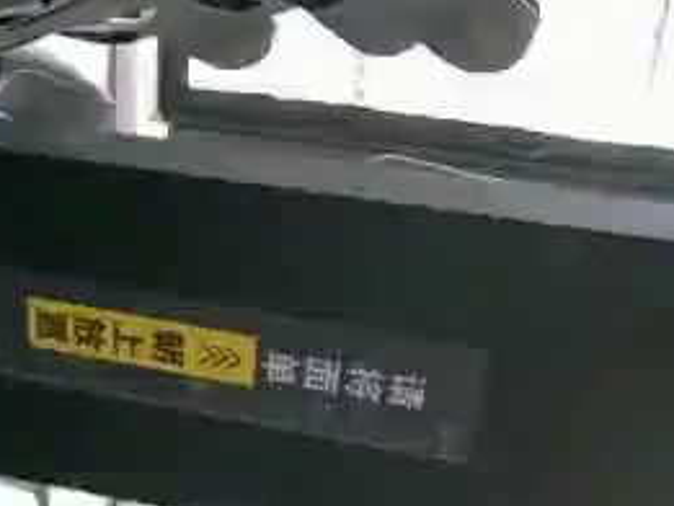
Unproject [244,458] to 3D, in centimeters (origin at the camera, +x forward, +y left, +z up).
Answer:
(42.0, 3.6, -8.0)

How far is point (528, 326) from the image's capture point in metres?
0.38

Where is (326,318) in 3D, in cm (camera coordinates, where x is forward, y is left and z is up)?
(39.2, 0.5, -2.4)

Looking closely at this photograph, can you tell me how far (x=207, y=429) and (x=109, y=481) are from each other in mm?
52

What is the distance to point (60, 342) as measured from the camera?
1.368 ft

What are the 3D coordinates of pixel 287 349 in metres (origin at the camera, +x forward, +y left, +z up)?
(0.400, 0.019, -0.036)

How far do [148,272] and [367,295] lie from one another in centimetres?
8.0

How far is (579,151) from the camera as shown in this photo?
229.3 centimetres

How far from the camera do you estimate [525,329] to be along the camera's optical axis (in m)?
0.38

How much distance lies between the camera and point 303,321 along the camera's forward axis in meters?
0.40

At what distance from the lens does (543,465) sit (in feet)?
1.29

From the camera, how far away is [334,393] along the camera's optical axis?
1.320 ft

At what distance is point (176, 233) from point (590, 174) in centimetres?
199.0

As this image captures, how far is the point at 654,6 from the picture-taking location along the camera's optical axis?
2206mm

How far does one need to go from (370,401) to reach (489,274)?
0.214 ft

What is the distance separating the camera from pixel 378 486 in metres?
0.41
